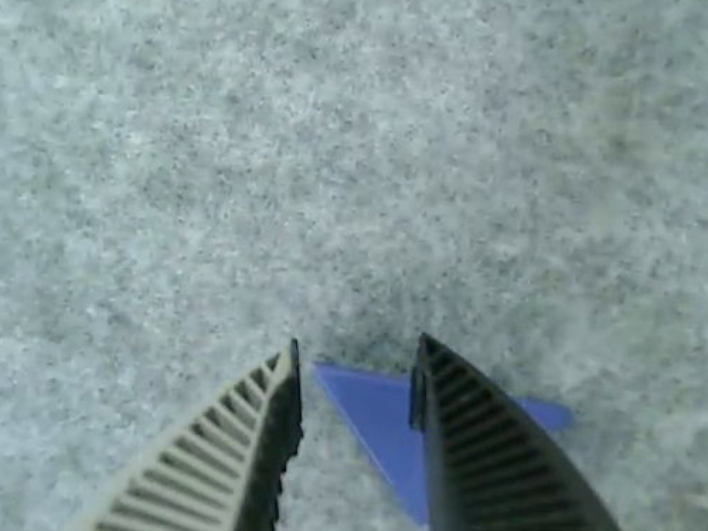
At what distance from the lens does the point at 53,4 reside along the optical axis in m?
0.162

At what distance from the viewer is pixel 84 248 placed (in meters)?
0.159

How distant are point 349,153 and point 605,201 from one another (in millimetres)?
67

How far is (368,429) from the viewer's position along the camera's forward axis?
0.155 m

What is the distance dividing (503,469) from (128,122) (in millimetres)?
122

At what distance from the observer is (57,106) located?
0.526ft

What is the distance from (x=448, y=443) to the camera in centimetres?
9.9

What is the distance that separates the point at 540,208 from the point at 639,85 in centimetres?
4.2

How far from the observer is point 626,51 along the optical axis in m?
0.168

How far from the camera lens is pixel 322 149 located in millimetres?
162

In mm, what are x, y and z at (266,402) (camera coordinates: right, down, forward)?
(-15, 24, 113)

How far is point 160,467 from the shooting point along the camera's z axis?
3.81 inches

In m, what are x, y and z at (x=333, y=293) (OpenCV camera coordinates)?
(-0.005, 0.007, 0.160)

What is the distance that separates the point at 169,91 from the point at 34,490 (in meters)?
0.103

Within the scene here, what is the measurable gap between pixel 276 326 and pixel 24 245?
6.4 centimetres

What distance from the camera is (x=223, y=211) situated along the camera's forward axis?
0.160m

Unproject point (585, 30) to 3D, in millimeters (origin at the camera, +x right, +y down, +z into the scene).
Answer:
(60, -61, 167)
